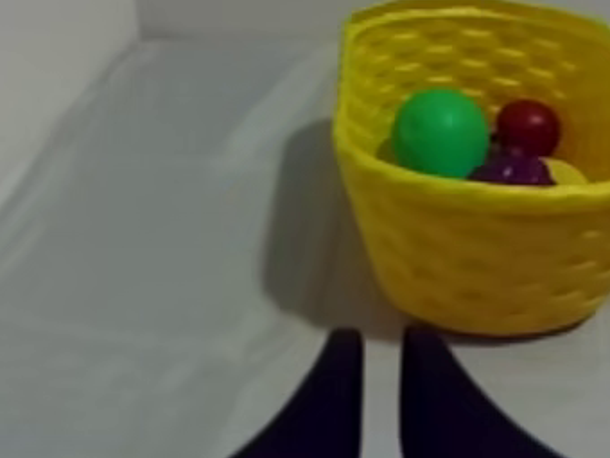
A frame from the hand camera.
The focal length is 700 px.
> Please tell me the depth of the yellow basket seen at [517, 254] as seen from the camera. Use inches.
12.8
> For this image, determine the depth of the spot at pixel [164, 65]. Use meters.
0.710
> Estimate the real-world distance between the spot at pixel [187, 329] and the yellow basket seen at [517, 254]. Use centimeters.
19.9
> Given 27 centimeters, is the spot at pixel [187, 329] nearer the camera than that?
no
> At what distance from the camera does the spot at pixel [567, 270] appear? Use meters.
0.336
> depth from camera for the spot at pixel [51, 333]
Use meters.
0.423
